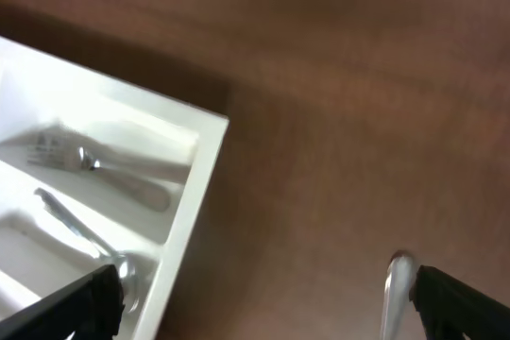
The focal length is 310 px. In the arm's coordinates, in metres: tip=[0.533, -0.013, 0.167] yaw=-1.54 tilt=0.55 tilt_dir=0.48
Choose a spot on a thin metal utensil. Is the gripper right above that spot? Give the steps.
Thin metal utensil: pixel (58, 152)
Going straight down, the gripper lands at: (319, 222)
Error right in the picture ≈ -0.280 m
Error up in the picture ≈ 0.066 m
Picture right, in the arm's axes = (cos(yaw), sin(yaw)) = (cos(-1.54), sin(-1.54)) = (0.031, -1.000)
Picture up, in the arm's axes = (-sin(yaw), cos(yaw)) = (1.000, 0.031)
Move = error right * picture right + error up * picture up = -0.280 * (0.031, -1.000) + 0.066 * (1.000, 0.031) = (0.057, 0.282) m
Target = tip + move = (0.533, -0.013) + (0.057, 0.282) = (0.590, 0.269) m
Distance to move = sqrt(0.057^2 + 0.282^2) = 0.288 m
Lined up (within 0.02 m)? 0.288 >= 0.02, so no
